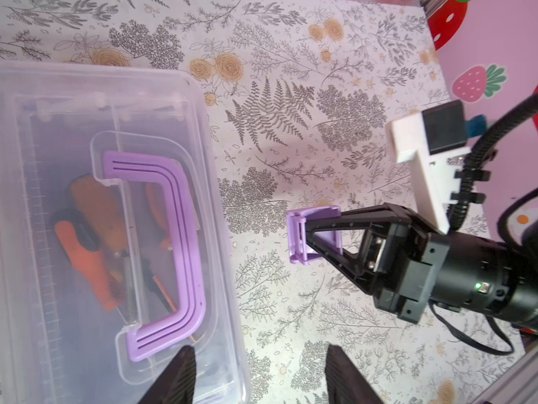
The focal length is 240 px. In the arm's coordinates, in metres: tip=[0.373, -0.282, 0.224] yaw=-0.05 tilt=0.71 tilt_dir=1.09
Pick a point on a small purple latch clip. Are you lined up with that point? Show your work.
Small purple latch clip: at (301, 236)
Going straight down, the gripper lands at: (200, 297)
Error right in the image ≈ 0.079 m
Error up in the image ≈ 0.059 m
Image right, in the arm's axes = (cos(yaw), sin(yaw)) = (cos(-0.05), sin(-0.05)) = (0.999, -0.050)
Image up, in the arm's axes = (-sin(yaw), cos(yaw)) = (0.050, 0.999)
Move = error right · image right + error up · image up = 0.079 · (0.999, -0.050) + 0.059 · (0.050, 0.999) = (0.082, 0.055) m
New position = tip + move = (0.373, -0.282) + (0.082, 0.055) = (0.455, -0.227) m
Distance to move = √(0.082² + 0.055²) = 0.099 m
Lined up (within 0.02 m)? 0.099 ≥ 0.02, so no
